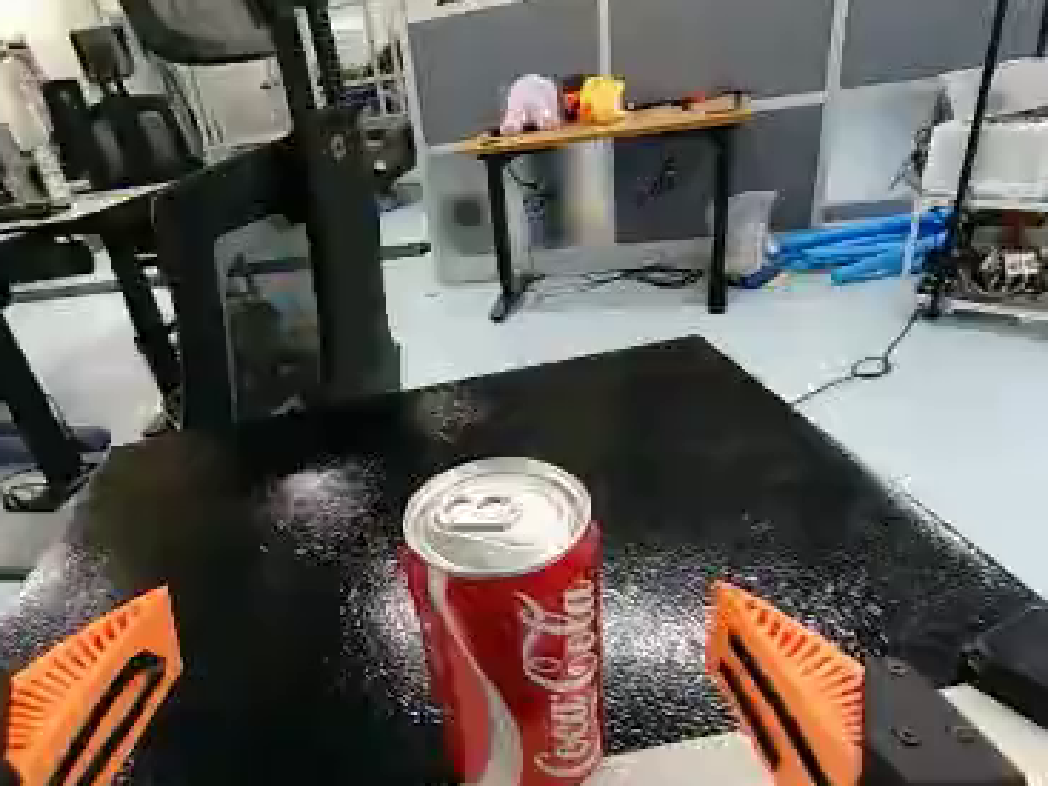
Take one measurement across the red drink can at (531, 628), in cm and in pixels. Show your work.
Real span ≈ 5.1 cm
Opposite edges: (423, 632), (600, 627)
Span in the image = sqrt((600 - 423)^2 + (632 - 627)^2) = 177 px
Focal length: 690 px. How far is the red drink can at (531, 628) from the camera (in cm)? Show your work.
Distance = focal length * real span / span in the image = 690 * 5.1 / 177 = 19.9 cm
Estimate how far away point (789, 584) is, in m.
0.300
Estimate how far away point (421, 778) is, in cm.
25.2
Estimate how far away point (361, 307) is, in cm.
76.8
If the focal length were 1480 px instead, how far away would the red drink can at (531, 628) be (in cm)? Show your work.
Distance = focal length * real span / span in the image = 1480 * 5.1 / 177 = 42.6 cm
